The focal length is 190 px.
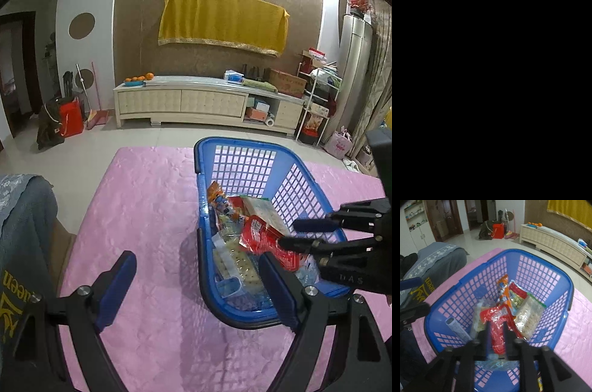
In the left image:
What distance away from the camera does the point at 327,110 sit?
1292 millimetres

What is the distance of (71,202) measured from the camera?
882 mm

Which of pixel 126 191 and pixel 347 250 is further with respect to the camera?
pixel 126 191

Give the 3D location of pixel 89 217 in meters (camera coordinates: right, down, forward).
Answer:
(-0.199, 0.039, 0.304)

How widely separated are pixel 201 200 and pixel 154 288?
147 millimetres

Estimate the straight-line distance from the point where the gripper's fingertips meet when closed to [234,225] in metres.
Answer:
0.127

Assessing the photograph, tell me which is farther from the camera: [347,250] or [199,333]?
[199,333]

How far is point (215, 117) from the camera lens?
1.489 meters

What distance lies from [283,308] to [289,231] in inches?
8.90

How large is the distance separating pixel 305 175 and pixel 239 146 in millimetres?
118

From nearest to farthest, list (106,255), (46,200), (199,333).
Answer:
(199,333) < (106,255) < (46,200)

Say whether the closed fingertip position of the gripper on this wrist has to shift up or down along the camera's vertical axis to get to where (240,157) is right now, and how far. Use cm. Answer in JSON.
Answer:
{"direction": "up", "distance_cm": 10.6}

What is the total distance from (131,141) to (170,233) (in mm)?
1220

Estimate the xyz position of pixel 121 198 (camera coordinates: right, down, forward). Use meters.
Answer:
(-0.146, 0.004, 0.344)

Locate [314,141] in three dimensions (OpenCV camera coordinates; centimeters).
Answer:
(122.2, -57.2, 156.8)

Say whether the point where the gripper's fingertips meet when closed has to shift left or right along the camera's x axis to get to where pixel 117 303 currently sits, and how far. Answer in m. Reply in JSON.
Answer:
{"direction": "left", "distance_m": 0.039}

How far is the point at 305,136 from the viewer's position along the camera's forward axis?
152.9 centimetres

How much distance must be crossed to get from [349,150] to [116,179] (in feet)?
7.380

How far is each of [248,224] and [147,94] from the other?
4.751 ft

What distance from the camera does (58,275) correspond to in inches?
16.64

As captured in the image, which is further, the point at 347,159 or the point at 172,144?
the point at 347,159

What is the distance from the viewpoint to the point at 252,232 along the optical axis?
22.6 cm

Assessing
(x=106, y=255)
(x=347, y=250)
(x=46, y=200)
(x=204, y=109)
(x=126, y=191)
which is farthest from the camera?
(x=204, y=109)

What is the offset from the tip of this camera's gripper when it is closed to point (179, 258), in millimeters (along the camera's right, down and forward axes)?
(-26, 56, 139)

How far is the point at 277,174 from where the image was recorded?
31.0cm

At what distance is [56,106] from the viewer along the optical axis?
113.0cm

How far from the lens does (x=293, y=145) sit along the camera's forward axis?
1.513 m
